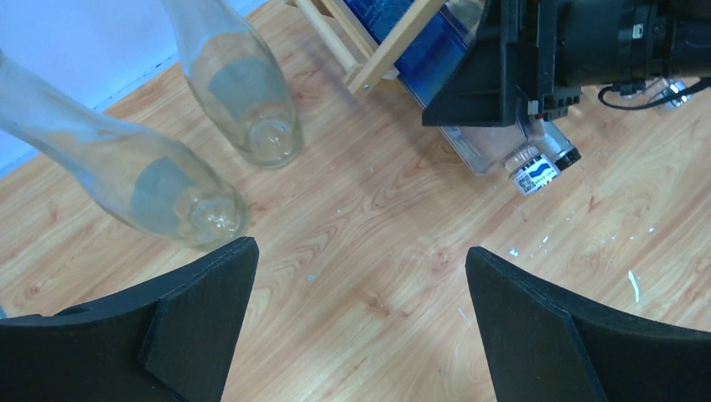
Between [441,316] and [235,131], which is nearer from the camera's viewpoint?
[235,131]

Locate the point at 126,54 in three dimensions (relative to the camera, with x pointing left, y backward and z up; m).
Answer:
(0.303, -0.460, 0.193)

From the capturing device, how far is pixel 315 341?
39.3cm

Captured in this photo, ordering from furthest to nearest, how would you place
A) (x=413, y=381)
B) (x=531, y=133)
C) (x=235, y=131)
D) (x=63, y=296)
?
(x=63, y=296) → (x=413, y=381) → (x=235, y=131) → (x=531, y=133)

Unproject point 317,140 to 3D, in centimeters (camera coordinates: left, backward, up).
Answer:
(5.6, -45.7, 8.1)

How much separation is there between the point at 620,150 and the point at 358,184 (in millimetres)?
331

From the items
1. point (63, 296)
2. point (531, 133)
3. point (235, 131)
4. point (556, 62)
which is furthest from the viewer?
point (63, 296)

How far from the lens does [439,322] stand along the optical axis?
39.6 cm

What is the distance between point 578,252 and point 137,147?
0.447m

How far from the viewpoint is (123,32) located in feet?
1.437

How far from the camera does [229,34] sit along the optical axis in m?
0.267

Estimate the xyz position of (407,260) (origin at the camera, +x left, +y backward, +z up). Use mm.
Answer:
(-53, -415, -63)

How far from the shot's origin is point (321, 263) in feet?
1.364

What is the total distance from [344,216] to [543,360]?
35.4cm

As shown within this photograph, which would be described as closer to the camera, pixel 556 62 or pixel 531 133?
pixel 556 62

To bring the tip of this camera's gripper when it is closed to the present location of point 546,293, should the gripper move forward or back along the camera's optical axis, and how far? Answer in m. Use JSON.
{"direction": "back", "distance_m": 0.057}

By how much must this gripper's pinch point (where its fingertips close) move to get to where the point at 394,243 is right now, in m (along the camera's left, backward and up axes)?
(-0.038, -0.272, -0.026)

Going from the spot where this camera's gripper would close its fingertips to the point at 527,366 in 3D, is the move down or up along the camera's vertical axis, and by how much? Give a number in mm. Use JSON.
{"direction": "down", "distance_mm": 22}

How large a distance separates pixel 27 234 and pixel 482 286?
0.534 meters

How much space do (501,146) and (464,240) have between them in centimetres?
16.2

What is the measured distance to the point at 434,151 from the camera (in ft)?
1.480

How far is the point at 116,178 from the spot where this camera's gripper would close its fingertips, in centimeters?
18.4

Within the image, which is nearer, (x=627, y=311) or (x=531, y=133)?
(x=531, y=133)

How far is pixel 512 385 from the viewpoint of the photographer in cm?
10.0

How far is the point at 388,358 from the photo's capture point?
1.270 ft

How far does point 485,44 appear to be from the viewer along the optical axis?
25.5 centimetres

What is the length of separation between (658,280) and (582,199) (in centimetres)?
11.9
